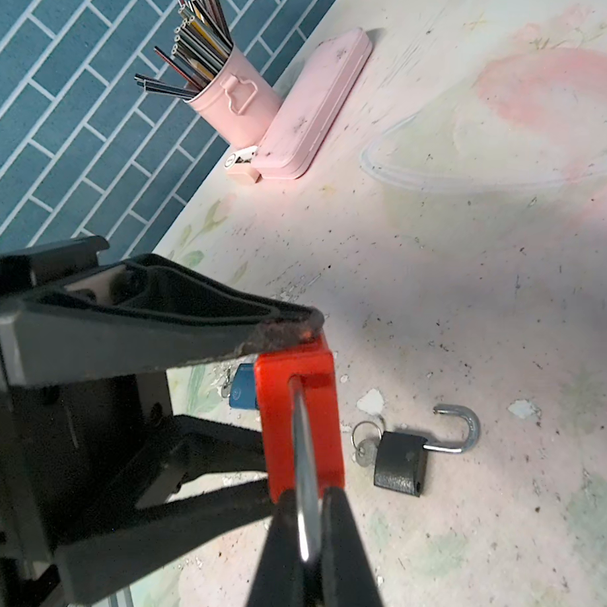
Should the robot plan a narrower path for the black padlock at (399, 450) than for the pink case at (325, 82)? yes
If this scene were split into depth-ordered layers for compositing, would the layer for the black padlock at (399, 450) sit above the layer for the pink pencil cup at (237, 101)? yes
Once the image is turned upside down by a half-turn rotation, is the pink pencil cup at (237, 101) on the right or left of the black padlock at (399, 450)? right
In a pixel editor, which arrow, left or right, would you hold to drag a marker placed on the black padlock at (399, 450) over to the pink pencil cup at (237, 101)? left
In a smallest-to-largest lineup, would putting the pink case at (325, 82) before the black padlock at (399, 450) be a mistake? yes
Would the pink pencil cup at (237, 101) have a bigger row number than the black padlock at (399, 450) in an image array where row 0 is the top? no
